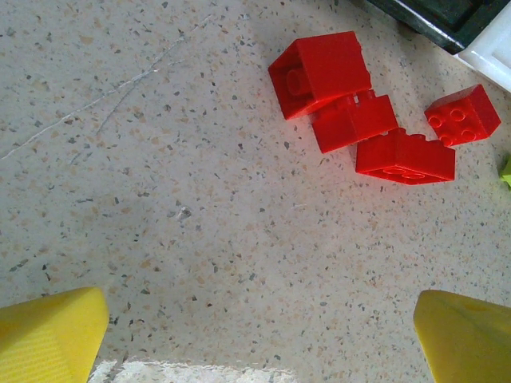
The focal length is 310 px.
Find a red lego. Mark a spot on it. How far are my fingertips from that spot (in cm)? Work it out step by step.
Where the fingertips would meet: pixel (259, 305), depth ≈ 9.3 cm
Red lego: pixel (464, 117), depth ≈ 19.9 cm
Ahead = object depth - fingertip depth = 19.9 - 9.3 = 10.6 cm
Right of the fingertips ≈ 13.4 cm
Down from the fingertips ≈ -8.2 cm
Distance = √(ahead² + right² + down²) = √(10.6² + 13.4² + (-8.2)²) = 19.0 cm
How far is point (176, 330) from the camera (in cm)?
14.4
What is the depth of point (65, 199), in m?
0.131
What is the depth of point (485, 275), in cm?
23.4
